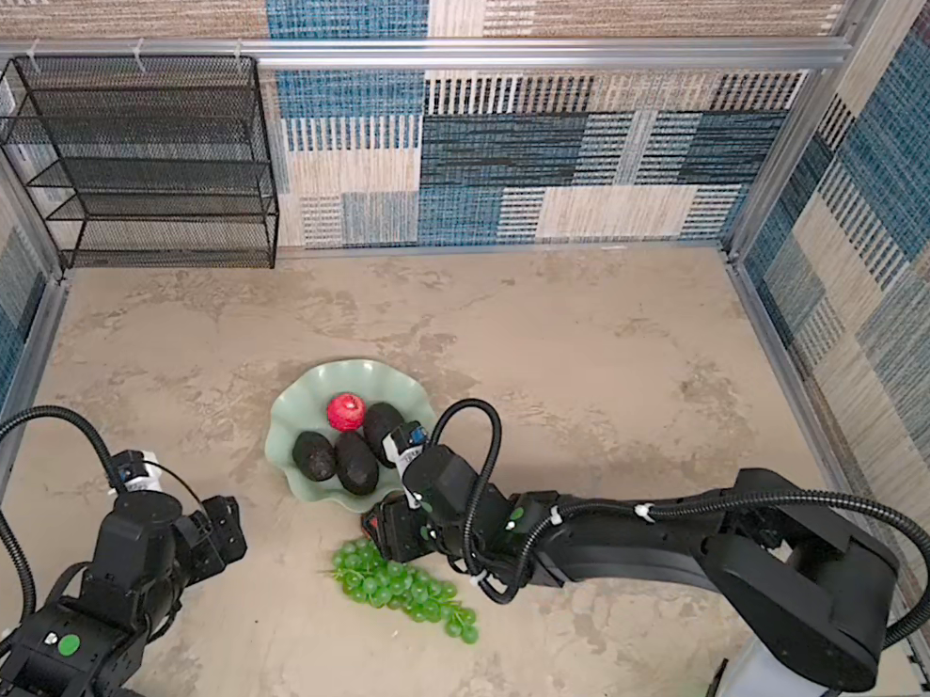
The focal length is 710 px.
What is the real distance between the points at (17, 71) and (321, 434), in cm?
63.0
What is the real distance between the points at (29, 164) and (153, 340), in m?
0.34
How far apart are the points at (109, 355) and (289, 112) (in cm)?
46.5
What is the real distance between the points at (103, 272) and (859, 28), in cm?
117.8
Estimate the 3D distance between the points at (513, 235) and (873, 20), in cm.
57.6
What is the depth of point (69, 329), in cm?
113.8
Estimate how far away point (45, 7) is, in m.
0.92
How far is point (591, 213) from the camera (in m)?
1.23
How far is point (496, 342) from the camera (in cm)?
111.7
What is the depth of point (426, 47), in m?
0.99
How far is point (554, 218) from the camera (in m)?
1.23
